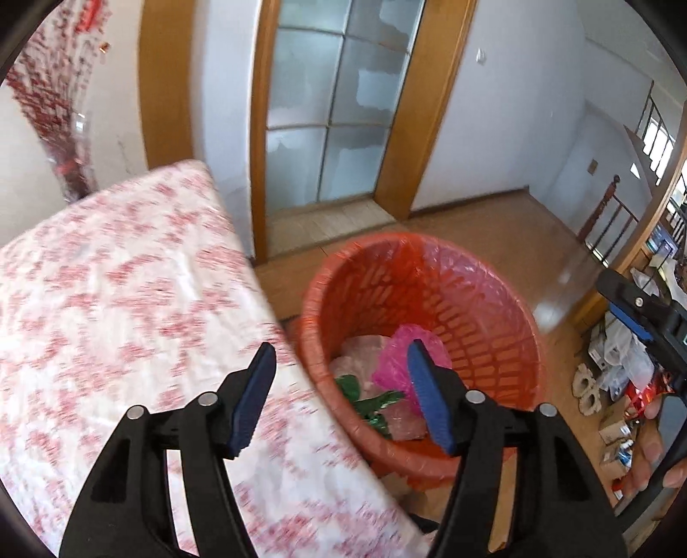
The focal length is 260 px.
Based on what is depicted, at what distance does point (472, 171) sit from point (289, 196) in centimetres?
142.2

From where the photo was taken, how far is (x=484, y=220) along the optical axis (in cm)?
201.8

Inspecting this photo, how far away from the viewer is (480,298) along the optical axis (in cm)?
33.6

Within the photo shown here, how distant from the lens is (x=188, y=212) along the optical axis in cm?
28.4

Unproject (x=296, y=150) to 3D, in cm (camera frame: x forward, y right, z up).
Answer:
(124.4, -24.2, 66.3)

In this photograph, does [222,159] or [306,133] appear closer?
[222,159]

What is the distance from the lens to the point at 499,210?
226.4 cm

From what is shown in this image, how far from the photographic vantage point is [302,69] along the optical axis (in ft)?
2.99

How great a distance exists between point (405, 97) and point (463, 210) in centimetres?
113.7

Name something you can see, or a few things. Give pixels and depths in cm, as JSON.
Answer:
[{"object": "red-and-white floral cloth", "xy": [120, 309], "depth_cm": 17.9}, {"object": "orange slotted trash basket", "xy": [484, 326], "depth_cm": 33.6}]

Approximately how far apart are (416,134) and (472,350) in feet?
4.45

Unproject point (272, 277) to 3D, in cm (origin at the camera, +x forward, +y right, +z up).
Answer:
(121.7, -33.3, 1.0)

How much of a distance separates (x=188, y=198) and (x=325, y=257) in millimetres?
1070

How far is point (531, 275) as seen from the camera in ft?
5.37

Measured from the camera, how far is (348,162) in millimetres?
1493

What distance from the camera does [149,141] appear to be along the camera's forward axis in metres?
0.55

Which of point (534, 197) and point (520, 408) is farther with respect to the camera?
point (534, 197)

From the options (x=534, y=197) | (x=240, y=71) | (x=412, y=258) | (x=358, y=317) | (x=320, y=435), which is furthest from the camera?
(x=534, y=197)
